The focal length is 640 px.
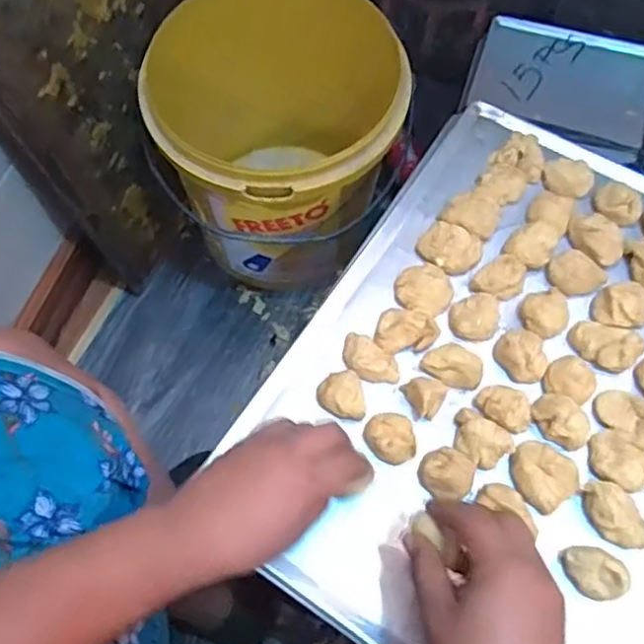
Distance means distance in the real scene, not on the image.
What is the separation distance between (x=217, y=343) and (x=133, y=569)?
539 mm

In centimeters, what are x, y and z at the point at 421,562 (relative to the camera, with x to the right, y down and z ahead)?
(5.9, 14.2, 38.4)

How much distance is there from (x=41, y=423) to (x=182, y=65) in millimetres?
491

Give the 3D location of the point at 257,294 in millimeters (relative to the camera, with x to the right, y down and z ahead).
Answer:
(-91, -39, 904)

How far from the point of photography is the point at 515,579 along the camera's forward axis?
0.361 m

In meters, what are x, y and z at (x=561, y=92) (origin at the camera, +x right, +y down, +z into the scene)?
(0.307, -0.295, 0.838)

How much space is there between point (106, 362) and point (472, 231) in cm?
53.7

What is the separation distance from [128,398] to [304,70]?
48.7 centimetres

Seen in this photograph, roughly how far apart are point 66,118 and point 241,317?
34.6 cm

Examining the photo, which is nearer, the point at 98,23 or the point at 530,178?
the point at 530,178

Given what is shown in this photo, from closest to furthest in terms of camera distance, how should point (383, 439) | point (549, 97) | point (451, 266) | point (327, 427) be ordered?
point (327, 427) → point (383, 439) → point (451, 266) → point (549, 97)

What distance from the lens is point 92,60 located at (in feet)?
2.215

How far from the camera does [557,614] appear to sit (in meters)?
0.354

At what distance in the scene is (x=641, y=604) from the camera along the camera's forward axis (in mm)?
440

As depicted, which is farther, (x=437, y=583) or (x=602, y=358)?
(x=602, y=358)

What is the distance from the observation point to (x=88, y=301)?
2.938 feet

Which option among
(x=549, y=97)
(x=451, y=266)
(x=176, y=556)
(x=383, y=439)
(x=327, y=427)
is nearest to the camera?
(x=176, y=556)

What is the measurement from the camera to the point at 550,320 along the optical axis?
515 millimetres

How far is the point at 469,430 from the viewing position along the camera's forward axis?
475mm

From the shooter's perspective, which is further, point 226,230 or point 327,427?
point 226,230

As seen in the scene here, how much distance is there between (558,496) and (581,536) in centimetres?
3.2

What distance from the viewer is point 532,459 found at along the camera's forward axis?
475 millimetres

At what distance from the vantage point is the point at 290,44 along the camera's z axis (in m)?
0.794
